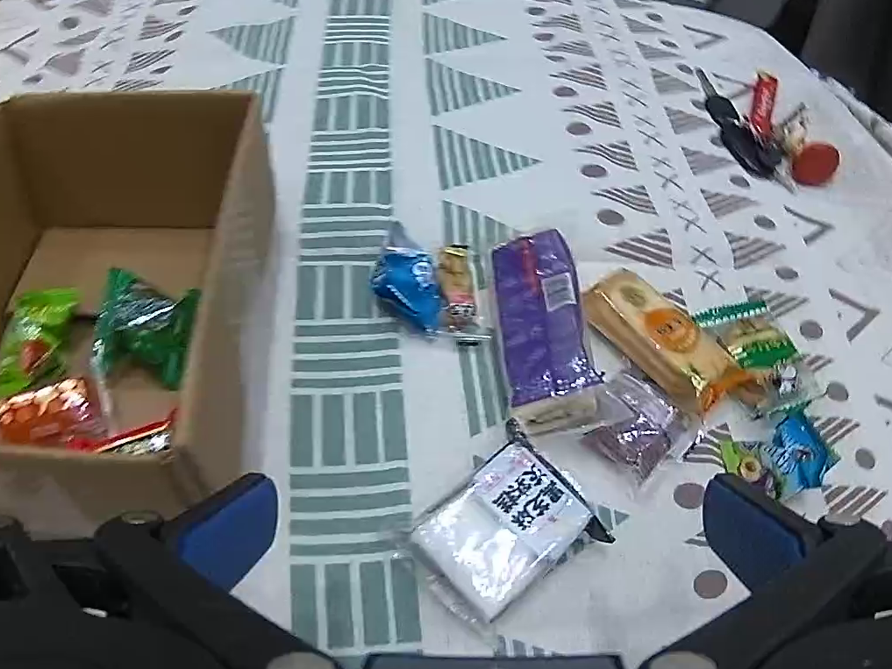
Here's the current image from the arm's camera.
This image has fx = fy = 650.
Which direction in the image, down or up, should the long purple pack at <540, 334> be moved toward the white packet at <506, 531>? Down.
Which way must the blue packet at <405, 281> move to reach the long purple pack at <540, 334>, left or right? Right.
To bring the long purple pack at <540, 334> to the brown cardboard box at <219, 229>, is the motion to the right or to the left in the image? Left.
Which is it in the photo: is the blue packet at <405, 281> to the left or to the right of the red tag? Left.
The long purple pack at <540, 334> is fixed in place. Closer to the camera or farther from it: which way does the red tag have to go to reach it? Closer.
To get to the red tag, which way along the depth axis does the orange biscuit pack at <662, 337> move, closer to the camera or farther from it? Farther.
